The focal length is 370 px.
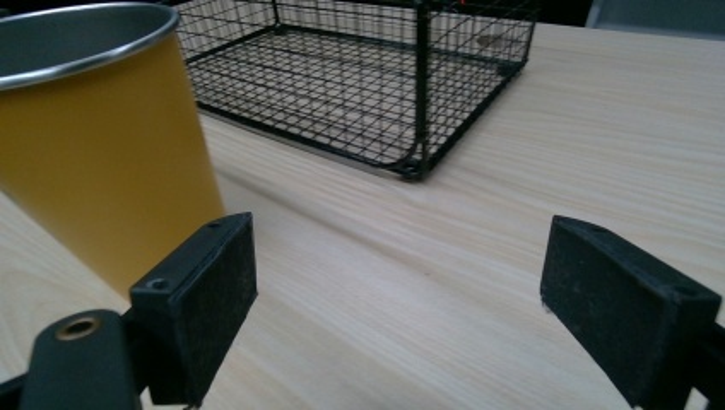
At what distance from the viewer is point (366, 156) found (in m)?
0.25

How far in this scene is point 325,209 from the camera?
217mm

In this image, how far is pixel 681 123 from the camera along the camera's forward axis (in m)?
0.26

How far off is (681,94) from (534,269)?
23.7cm

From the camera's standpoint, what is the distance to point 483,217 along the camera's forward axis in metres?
0.20

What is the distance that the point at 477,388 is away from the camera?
13.7 centimetres

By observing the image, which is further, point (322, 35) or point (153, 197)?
point (322, 35)

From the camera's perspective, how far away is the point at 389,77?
0.34m

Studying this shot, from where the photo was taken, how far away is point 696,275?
16.8 centimetres

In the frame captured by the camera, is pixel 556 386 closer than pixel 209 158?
Yes

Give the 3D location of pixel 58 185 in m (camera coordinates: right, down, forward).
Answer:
(-0.097, -0.006, 0.118)

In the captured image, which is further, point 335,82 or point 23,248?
point 335,82

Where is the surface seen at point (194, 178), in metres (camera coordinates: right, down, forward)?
(-0.068, -0.011, 0.151)

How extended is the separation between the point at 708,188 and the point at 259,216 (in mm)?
258

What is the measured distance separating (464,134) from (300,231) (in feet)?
0.43

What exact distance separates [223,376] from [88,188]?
8.5 centimetres

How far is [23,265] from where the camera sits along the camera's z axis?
19.9 centimetres
